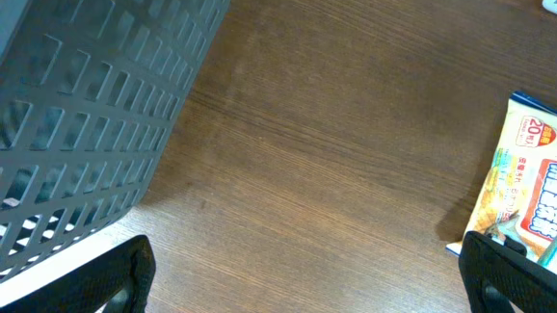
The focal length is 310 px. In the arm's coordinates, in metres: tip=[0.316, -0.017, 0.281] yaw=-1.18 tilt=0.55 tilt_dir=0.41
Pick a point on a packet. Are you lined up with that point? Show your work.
Packet: at (553, 168)
Where the gripper would land: (309, 189)
Error right in the image ≈ 0.283 m
Error up in the image ≈ 0.028 m
Image right, in the arm's axes = (cos(yaw), sin(yaw)) = (cos(-1.18), sin(-1.18)) = (0.381, -0.925)
Image up, in the arm's axes = (-sin(yaw), cos(yaw)) = (0.925, 0.381)
Move = error right × image right + error up × image up = 0.283 × (0.381, -0.925) + 0.028 × (0.925, 0.381) = (0.134, -0.251) m
New position = tip + move = (0.316, -0.017) + (0.134, -0.251) = (0.450, -0.268) m
Length of the move = √(0.134² + (-0.251)²) = 0.285 m
Lined up (within 0.02 m)? 0.285 ≥ 0.02, so no
